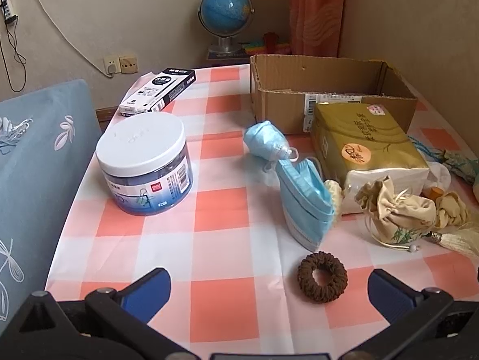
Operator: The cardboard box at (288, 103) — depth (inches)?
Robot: Approximately 14.2 inches.
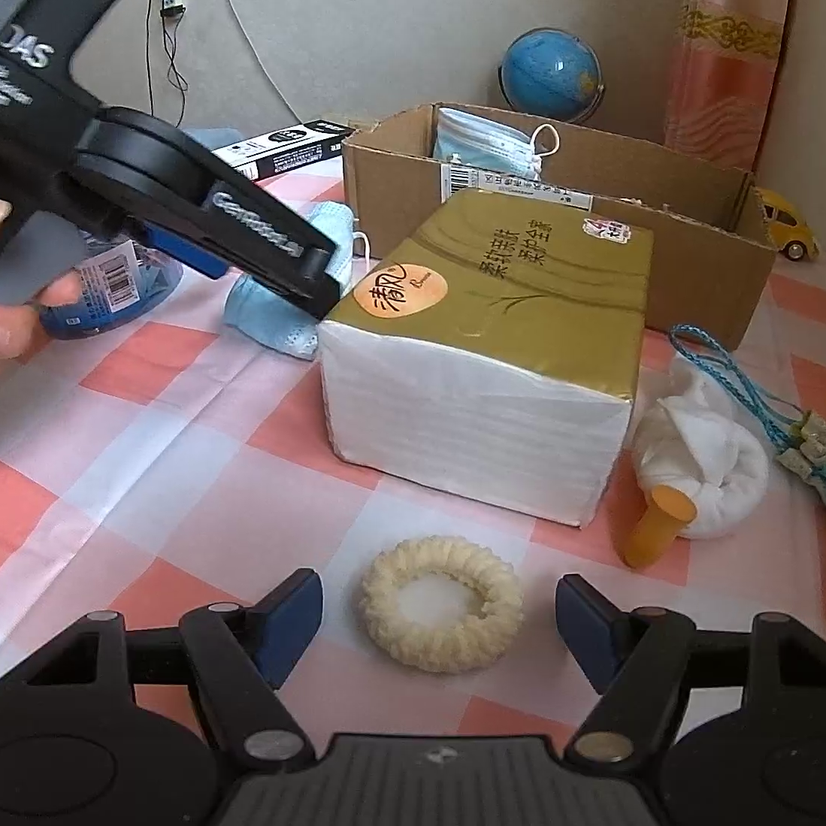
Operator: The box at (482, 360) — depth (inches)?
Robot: Approximately 6.0 inches.
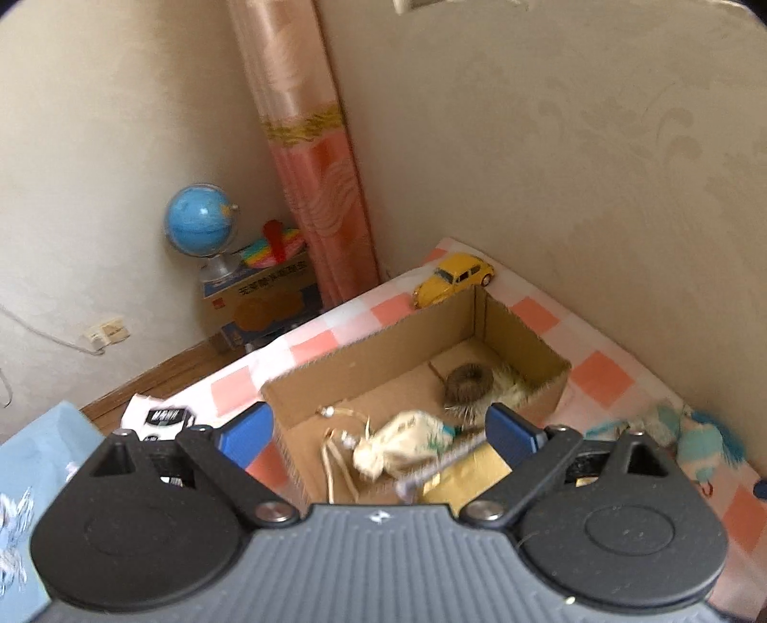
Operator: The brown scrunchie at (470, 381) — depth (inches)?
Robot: Approximately 12.6 inches.
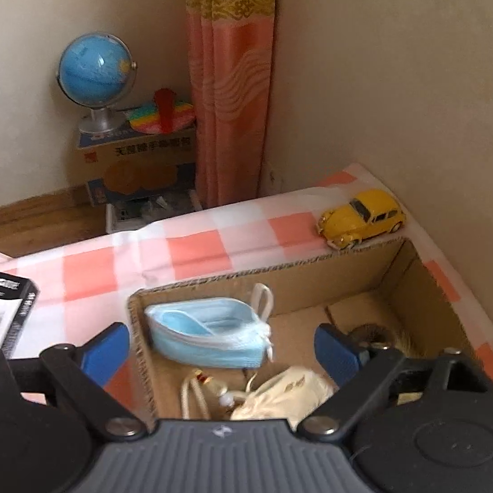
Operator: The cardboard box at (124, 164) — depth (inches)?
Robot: Approximately 34.6 inches.
